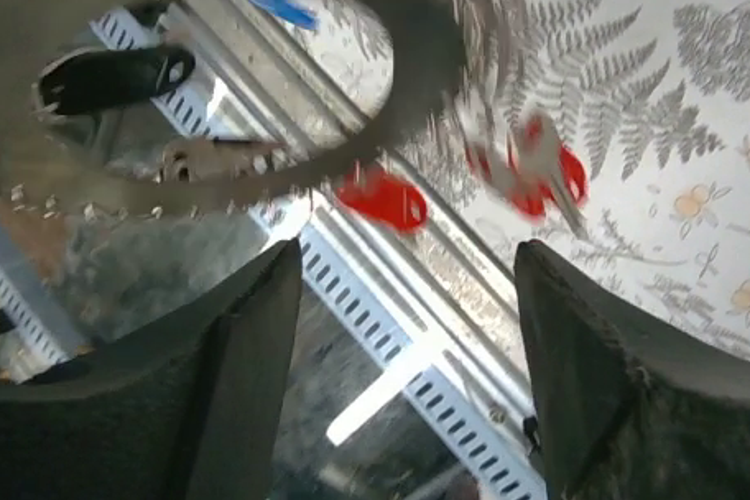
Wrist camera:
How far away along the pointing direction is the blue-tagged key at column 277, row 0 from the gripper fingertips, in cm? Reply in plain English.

The fingertips would come level with the blue-tagged key at column 277, row 0 after a forward move of 28.9 centimetres.

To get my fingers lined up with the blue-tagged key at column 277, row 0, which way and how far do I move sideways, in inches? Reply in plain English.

Centering the tool tip on the blue-tagged key at column 277, row 0 calls for a sideways translation of 3.6 inches to the left.

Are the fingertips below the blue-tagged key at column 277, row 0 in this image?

Yes.

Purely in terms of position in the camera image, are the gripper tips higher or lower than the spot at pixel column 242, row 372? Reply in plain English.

The gripper tips are higher in the camera image.

